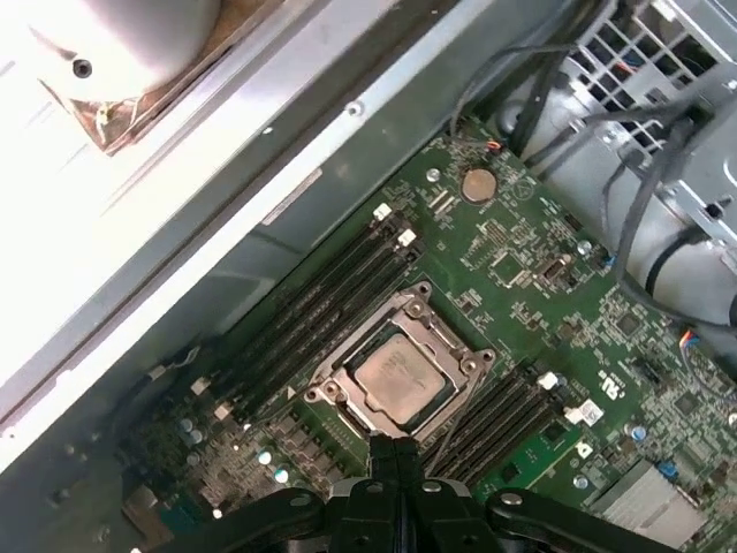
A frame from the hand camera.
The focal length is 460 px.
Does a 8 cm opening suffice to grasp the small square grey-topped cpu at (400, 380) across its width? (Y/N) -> Y
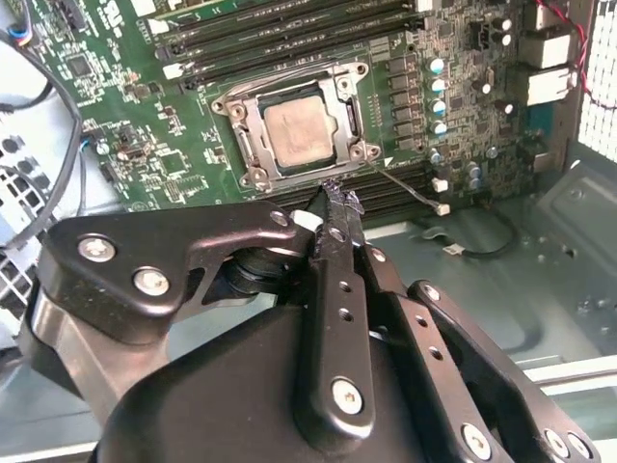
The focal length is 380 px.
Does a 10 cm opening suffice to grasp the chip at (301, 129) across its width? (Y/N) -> Y
